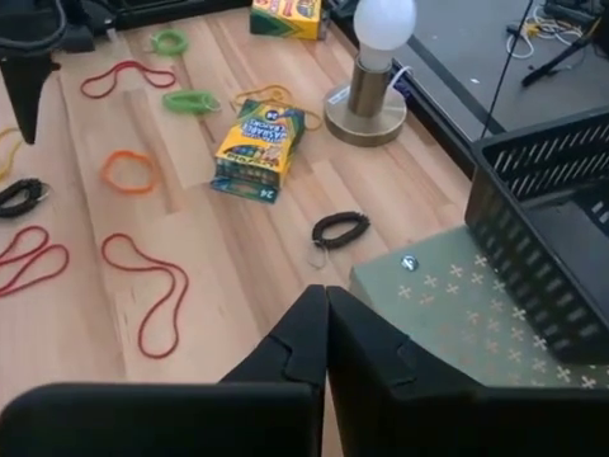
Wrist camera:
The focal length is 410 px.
Aim at the white bulb lamp @ [364, 105] image vertical direction:
up
gripper lateral delta to the crayon box @ [254, 154] (meters):
0.05 left
hand lateral shift for the white bulb lamp @ [364, 105] (meters):
0.07 right
the black basket @ [584, 215] left-right relation to gripper:
right
